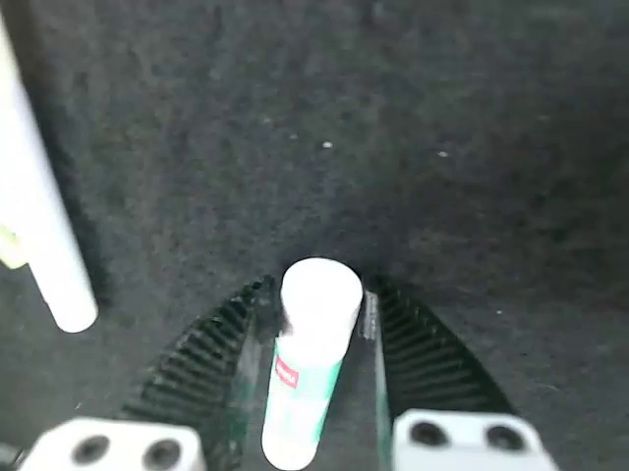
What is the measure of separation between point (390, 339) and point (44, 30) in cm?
10.1

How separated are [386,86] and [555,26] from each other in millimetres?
30

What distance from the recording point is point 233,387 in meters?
0.10

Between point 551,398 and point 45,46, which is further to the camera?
point 551,398

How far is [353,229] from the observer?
0.365 ft

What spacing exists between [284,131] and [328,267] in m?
0.04

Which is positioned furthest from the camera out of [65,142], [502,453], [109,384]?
[109,384]

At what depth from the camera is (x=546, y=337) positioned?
0.396 feet

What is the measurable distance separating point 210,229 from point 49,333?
0.290ft

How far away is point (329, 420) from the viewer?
0.552 ft

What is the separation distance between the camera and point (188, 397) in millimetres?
90

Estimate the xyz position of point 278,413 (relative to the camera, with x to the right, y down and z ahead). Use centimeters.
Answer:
(-1.0, 6.1, 14.9)

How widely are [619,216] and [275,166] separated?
76 mm

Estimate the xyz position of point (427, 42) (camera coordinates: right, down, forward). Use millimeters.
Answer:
(22, -34, 82)

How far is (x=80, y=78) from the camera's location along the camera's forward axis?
0.10 metres

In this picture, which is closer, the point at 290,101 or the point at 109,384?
the point at 290,101

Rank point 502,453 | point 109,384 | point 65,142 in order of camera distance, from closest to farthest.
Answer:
point 502,453, point 65,142, point 109,384

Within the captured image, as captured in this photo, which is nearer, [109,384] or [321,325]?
[321,325]

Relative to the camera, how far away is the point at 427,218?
10.6cm

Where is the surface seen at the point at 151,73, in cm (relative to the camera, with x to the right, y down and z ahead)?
(-3.3, -3.3, 9.6)

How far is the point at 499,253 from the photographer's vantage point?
108 mm

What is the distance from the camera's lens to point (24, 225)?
0.12 m

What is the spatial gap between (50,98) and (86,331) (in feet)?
0.29
